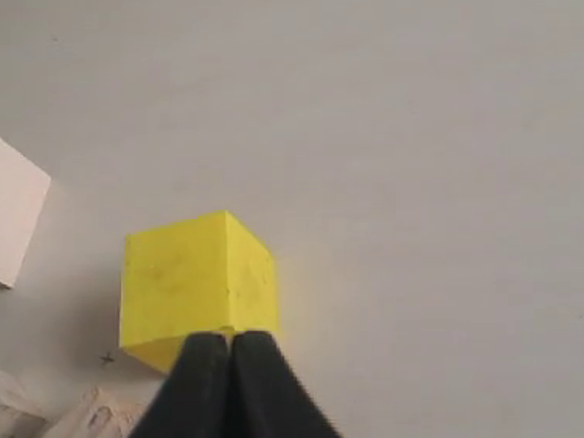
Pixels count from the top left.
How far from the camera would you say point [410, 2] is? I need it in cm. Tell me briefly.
The camera sees point [410, 2] at a depth of 45.3 cm.
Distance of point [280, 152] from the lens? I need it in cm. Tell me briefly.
The distance from the camera to point [280, 152] is 44.4 cm.
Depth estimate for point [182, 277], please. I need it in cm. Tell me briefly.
From where the picture was taken, point [182, 277] is about 36.3 cm away.
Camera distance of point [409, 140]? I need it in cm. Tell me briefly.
Measured from the camera, point [409, 140] is 41.5 cm away.
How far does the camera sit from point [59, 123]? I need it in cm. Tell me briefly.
The distance between the lens and point [59, 123] is 52.7 cm.
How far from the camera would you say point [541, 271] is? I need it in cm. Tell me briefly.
The camera is separated from point [541, 271] by 36.3 cm.
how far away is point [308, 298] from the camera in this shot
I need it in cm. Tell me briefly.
From where the picture was taken, point [308, 298] is about 40.0 cm away.
